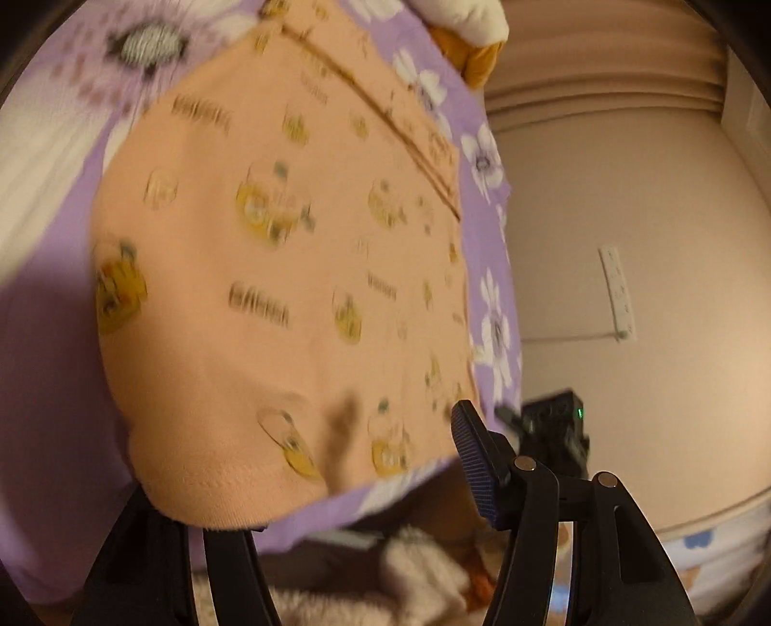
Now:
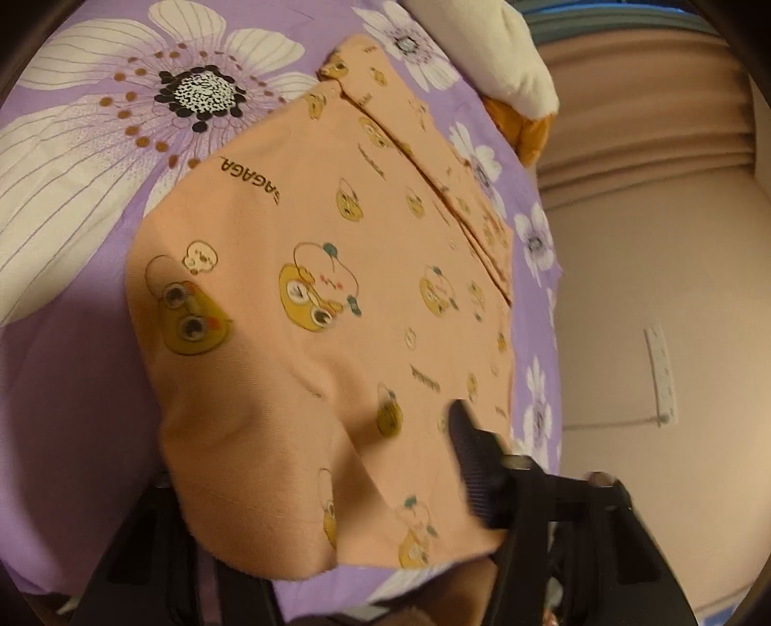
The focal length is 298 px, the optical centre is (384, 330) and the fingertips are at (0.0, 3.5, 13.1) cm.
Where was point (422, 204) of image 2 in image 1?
[367, 126]
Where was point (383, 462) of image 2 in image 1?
[349, 367]
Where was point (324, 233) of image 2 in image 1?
[274, 156]
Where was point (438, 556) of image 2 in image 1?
[416, 458]
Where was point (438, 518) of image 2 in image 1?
[410, 422]
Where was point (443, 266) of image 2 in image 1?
[389, 182]
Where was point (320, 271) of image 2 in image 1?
[273, 190]
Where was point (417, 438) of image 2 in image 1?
[379, 344]
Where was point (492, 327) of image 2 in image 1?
[442, 238]
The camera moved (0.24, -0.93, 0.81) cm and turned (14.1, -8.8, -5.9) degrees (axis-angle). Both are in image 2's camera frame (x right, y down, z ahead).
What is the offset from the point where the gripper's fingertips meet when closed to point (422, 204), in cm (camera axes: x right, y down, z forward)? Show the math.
Same point in image 1: (367, 126)
Lens distortion: too large to triangulate
Estimated depth ≈ 22.2 cm
Right of the camera ≈ 3.1 cm
Down from the camera ≈ -10.0 cm
Offset = (right, down, depth) − fingertips = (3.1, -10.0, 22.2) − (0.0, 3.5, 13.1) = (3.1, -13.5, 9.1) cm
Would closing now pinch that exact spot? no
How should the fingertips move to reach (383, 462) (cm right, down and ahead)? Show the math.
Same point in image 1: (349, 367)
Lens distortion: too large to triangulate
Estimated depth ≈ 12.6 cm
Right of the camera ≈ 0.0 cm
Down from the camera ≈ 6.0 cm
Offset = (right, down, depth) − fingertips = (0.0, 6.0, 12.6) − (0.0, 3.5, 13.1) = (0.0, 2.5, -0.5) cm
Would closing now pinch that exact spot? no
